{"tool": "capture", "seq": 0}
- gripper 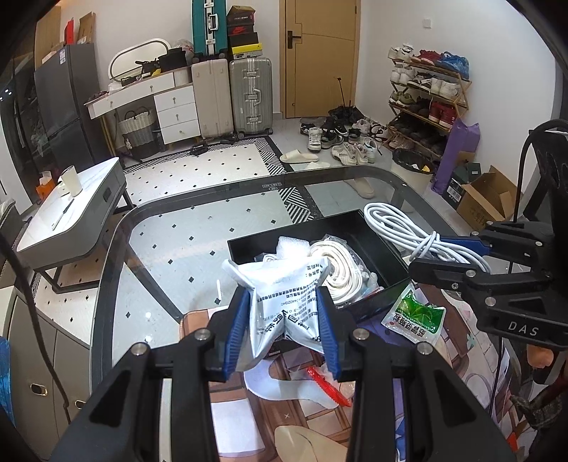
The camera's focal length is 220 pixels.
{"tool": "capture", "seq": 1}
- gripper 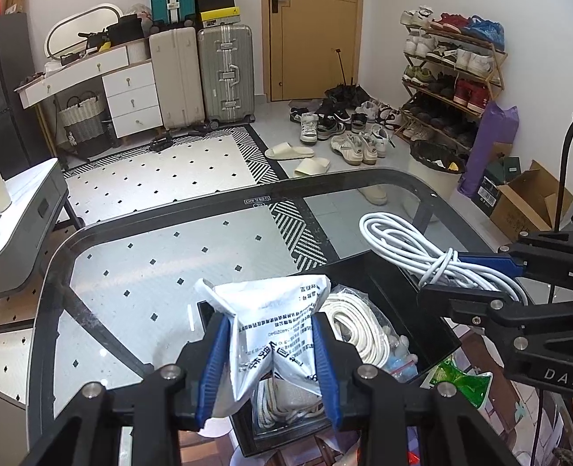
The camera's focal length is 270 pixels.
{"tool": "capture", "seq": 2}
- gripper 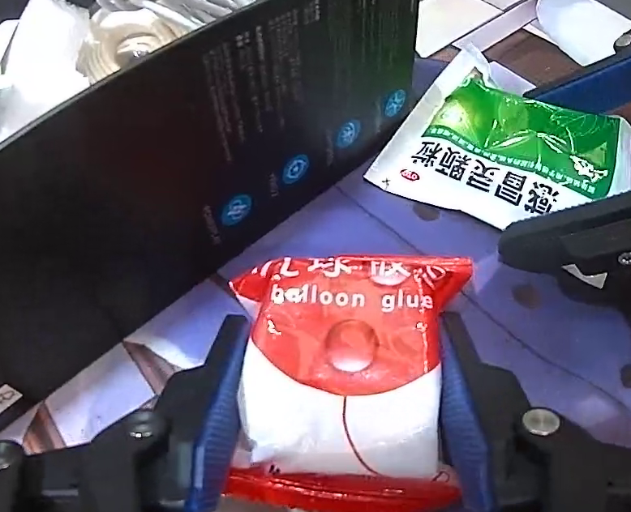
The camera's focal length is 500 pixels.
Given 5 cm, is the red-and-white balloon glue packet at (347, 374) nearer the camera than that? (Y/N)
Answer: N.
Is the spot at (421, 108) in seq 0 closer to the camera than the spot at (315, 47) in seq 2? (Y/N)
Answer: N.
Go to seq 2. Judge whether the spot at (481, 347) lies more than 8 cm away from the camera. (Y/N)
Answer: Y.
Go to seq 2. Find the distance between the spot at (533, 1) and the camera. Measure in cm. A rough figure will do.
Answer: 23
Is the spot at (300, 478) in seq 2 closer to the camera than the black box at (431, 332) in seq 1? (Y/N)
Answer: Y.
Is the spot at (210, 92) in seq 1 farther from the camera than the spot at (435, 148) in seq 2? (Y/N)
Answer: Y.
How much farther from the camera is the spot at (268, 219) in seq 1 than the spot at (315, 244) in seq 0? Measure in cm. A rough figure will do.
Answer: 76
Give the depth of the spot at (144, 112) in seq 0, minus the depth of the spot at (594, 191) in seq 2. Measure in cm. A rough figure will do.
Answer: 120
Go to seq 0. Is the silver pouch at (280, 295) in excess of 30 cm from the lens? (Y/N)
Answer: N.
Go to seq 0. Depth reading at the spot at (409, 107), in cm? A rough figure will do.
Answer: 127
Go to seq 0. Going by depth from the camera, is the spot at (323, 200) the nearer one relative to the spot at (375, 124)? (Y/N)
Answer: Y.
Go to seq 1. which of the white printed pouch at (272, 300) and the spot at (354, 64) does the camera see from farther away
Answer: spot at (354, 64)
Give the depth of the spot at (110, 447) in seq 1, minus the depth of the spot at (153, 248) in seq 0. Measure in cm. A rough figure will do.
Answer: -84
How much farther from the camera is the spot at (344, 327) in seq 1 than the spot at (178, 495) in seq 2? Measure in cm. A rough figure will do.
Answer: 15
